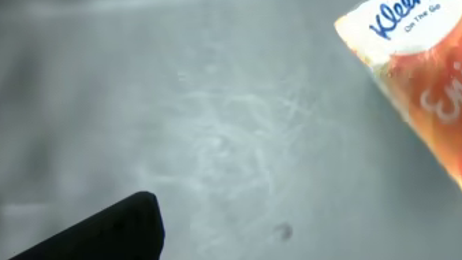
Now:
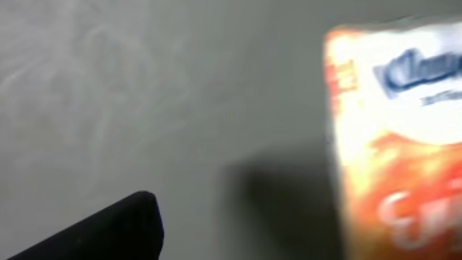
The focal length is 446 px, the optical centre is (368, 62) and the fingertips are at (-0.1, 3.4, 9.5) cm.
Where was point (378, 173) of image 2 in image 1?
[406, 85]
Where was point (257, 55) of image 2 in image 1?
[314, 60]
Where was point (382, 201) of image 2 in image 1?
[419, 101]
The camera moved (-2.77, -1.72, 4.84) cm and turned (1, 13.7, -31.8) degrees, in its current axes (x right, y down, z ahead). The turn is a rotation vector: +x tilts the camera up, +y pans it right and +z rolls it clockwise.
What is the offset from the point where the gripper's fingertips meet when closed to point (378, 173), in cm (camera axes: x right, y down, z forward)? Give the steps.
Same point in image 1: (406, 85)
Lens distortion: small
With the camera's turn undone = (406, 85) rotated by (-1, -13.7, 31.8) degrees = (284, 80)
Disparity in x = 284 − 378 = -94 px
Pixels from centre = 284 − 368 = -84 px
Depth = (focal length × move right − pixels from centre × move ahead) ÷ disparity = (446 × (-2.77) − (-84) × 4.84) ÷ (-94) = (-1235.42 − (-406.56)) ÷ (-94) = -828.86 ÷ (-94) = 8.8 cm
Right of the camera = (x − centre x) × depth ÷ focal length = (378 − 368) × 8.8 ÷ 446 = 0.2 cm
Down from the camera = (y − centre y) × depth ÷ focal length = (173 − 62) × 8.8 ÷ 446 = 2.2 cm
From the fingertips = (right, down, depth) − fingertips = (0.2, 2.2, 8.8) − (-0.1, 3.4, 9.5) = (0.3, -1.2, -0.7) cm
Between the fingers? maybe
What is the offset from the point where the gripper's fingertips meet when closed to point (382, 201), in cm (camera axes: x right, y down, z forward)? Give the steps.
Same point in image 1: (419, 101)
Lens distortion: small
With the camera's turn undone = (419, 101) rotated by (-1, -13.7, 31.8) degrees = (287, 101)
Disparity in y = 101 − 201 = -100 px
Pixels from centre = 101 − 62 = 39 px
Depth = (focal length × move down − pixels from centre × move ahead) ÷ disparity = (446 × (-1.72) − 39 × 4.84) ÷ (-100) = (-767.12 − 188.76) ÷ (-100) = -955.88 ÷ (-100) = 9.6 cm
Right of the camera = (x − centre x) × depth ÷ focal length = (382 − 368) × 9.6 ÷ 446 = 0.3 cm
Down from the camera = (y − centre y) × depth ÷ focal length = (201 − 62) × 9.6 ÷ 446 = 3.0 cm
From the fingertips = (right, down, depth) − fingertips = (0.3, 3.0, 9.6) − (-0.1, 3.4, 9.5) = (0.4, -0.4, 0.1) cm
Between the fingers? yes
